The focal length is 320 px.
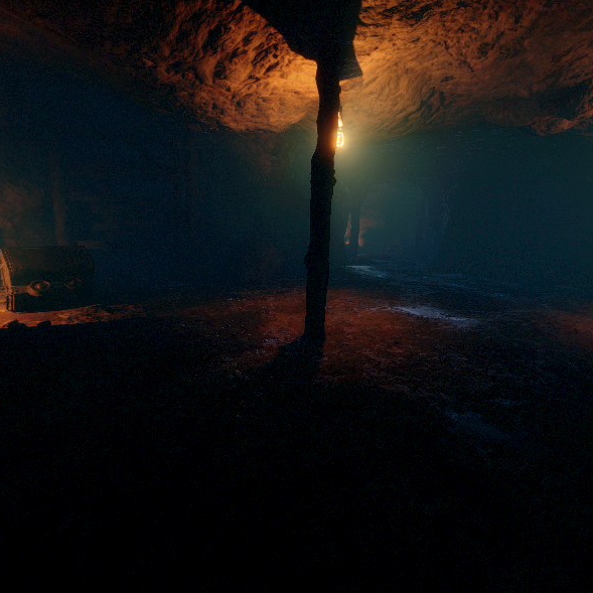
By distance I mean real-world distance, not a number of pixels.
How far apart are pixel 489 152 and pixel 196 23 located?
41.9ft

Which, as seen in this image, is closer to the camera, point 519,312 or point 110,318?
point 110,318

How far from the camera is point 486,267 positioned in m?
14.2

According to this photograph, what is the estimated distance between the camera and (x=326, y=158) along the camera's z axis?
5.19m

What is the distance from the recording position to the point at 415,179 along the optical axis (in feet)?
54.8

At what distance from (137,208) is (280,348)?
706 cm

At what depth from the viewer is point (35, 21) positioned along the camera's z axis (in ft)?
13.4

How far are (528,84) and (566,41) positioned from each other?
1.25 m

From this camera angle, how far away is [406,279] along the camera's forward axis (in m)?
12.6

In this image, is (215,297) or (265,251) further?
(265,251)

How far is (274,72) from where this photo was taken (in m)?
6.02

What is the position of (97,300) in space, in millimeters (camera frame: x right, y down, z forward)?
(-4616, 81, 7446)

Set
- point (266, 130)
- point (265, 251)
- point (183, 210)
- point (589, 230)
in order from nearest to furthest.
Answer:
point (266, 130) < point (183, 210) < point (265, 251) < point (589, 230)

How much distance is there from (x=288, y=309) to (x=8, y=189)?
8.15 meters

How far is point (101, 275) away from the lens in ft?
32.0

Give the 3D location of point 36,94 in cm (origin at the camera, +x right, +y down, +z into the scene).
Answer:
(-655, -511, 794)

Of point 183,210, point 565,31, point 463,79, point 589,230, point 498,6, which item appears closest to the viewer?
point 498,6

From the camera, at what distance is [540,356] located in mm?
5357

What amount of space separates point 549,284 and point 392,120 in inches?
381

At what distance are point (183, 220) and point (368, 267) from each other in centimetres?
839

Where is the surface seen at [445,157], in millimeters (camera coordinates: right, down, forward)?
(6441, -6024, 13770)

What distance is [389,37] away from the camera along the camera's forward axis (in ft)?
15.9

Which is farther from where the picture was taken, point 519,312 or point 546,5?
point 519,312
